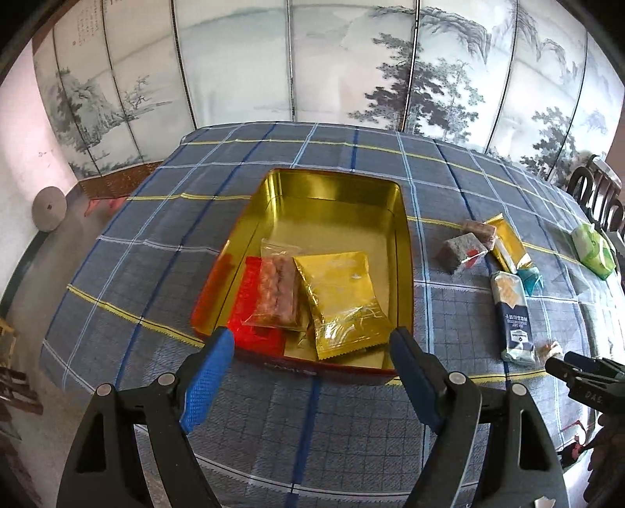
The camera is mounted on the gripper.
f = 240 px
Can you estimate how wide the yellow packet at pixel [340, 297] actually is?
5.6 cm
